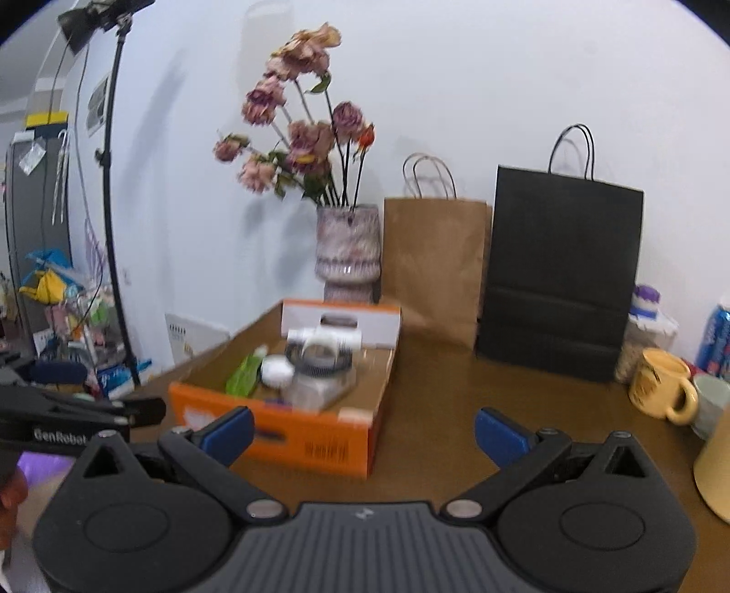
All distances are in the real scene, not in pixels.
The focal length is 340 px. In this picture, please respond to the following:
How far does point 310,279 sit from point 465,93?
1.868 feet

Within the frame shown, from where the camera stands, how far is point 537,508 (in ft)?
0.170

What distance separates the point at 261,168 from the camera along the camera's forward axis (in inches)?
21.69

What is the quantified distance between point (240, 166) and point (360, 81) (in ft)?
1.377

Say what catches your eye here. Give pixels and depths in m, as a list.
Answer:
- orange box (292, 434): 0.304 m

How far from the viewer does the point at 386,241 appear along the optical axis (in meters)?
0.668

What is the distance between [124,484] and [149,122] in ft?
4.918

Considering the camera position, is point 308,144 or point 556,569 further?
point 308,144

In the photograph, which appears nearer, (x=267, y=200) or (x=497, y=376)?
(x=497, y=376)

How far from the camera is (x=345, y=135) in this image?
1.604 feet

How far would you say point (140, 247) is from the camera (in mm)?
1203

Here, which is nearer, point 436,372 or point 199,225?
point 436,372

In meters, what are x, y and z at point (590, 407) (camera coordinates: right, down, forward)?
(0.331, 0.117, 0.414)

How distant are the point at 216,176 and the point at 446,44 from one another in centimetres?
73.6

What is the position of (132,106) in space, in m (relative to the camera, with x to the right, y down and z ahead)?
(-1.045, -0.991, 0.998)

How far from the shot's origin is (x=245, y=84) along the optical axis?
0.738 meters

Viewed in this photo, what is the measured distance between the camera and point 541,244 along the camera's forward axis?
475mm

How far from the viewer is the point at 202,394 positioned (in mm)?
318
